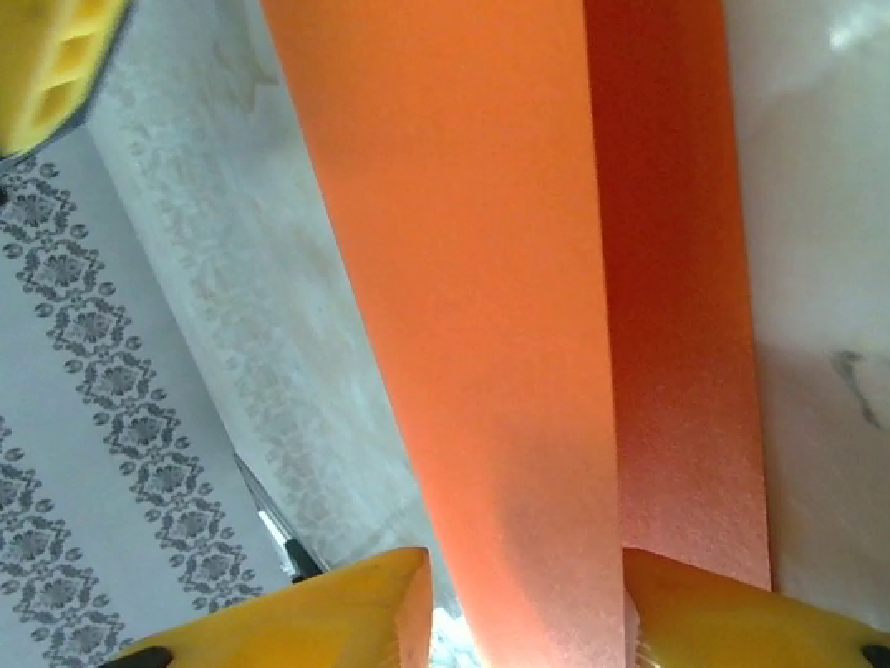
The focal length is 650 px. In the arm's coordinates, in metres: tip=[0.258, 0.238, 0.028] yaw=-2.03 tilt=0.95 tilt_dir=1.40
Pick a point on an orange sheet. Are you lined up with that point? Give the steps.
Orange sheet: pixel (504, 430)
Spot straight below the gripper: (611, 515)
Gap right in the image ≈ -0.015 m
Gap up in the image ≈ 0.014 m
Image right, in the arm's axes = (cos(yaw), sin(yaw)) = (cos(-2.03), sin(-2.03)) = (-0.443, -0.896)
Image up, in the arm's axes = (-sin(yaw), cos(yaw)) = (0.896, -0.443)
Move = gap right × image right + gap up × image up = -0.015 × (-0.443, -0.896) + 0.014 × (0.896, -0.443) = (0.019, 0.007) m
Target = tip + move = (0.258, 0.238) + (0.019, 0.007) = (0.277, 0.245) m
Length of the move = √(0.019² + 0.007²) = 0.02025 m
Lined up (within 0.02 m)? 0.02025 ≥ 0.02, so no
